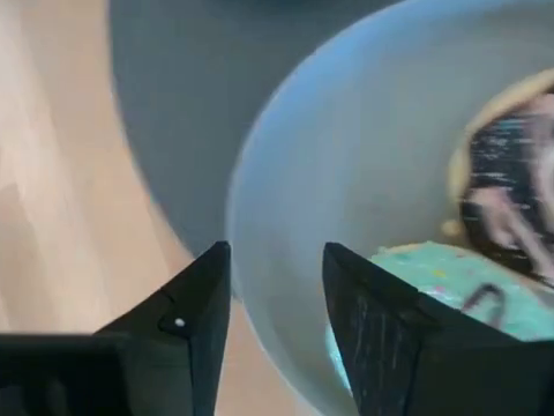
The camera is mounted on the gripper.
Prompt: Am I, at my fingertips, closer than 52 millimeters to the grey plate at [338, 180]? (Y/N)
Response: N

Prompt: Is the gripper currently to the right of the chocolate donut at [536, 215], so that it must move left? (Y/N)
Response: N

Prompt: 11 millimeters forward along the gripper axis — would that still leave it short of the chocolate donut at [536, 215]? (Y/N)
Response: Y

